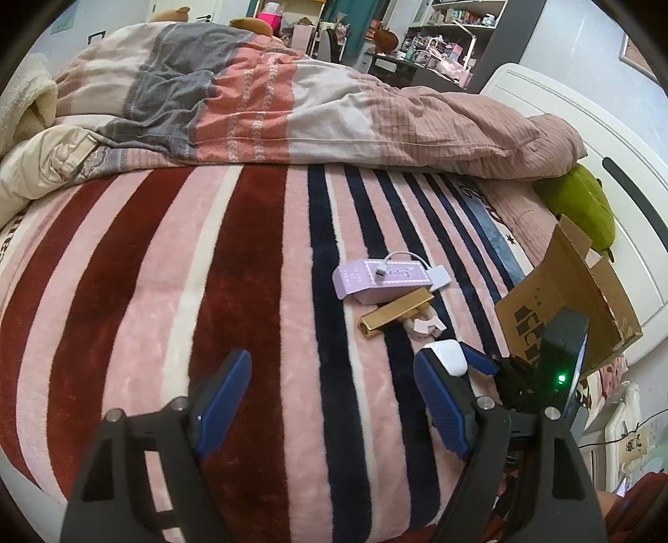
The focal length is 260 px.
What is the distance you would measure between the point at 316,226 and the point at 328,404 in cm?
21.1

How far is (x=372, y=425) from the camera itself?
0.613 feet

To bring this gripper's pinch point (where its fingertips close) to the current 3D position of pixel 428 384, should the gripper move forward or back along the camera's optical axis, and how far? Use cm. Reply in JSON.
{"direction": "back", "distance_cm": 3.5}

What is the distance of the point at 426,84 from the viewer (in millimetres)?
1018

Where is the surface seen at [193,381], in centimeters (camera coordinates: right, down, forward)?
(-10.6, 7.6, 16.4)

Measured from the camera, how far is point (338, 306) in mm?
251

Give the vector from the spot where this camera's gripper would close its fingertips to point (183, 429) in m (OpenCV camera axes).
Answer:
(-0.046, 0.011, -0.071)

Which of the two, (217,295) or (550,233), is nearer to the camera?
(217,295)

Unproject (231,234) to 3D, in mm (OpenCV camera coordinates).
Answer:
(-113, -54, 266)

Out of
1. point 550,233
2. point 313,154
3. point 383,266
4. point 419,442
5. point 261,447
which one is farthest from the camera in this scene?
point 550,233

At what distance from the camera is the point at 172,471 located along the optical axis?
0.043 meters

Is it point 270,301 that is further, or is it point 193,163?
point 193,163

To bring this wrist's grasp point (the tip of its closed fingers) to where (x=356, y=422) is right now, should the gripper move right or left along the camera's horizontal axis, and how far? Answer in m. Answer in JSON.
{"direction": "right", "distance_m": 0.020}

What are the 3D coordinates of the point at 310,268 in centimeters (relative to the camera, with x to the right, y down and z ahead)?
(-2.3, -1.5, 26.9)

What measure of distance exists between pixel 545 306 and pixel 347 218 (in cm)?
28.9

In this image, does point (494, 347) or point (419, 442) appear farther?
point (494, 347)

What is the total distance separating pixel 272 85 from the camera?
1.063 feet

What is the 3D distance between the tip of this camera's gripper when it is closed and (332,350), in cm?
9.3

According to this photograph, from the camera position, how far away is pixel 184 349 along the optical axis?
0.177 meters

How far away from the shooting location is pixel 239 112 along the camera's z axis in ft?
1.044

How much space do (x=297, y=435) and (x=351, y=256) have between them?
20.2cm

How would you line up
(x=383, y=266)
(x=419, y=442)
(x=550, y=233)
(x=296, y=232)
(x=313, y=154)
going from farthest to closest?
(x=550, y=233)
(x=313, y=154)
(x=296, y=232)
(x=383, y=266)
(x=419, y=442)

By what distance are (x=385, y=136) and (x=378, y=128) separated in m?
0.021

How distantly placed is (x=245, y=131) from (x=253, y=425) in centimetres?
39.3

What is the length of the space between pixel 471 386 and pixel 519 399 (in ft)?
0.239

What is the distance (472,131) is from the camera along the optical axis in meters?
0.419

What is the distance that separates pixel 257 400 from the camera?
17.3 cm
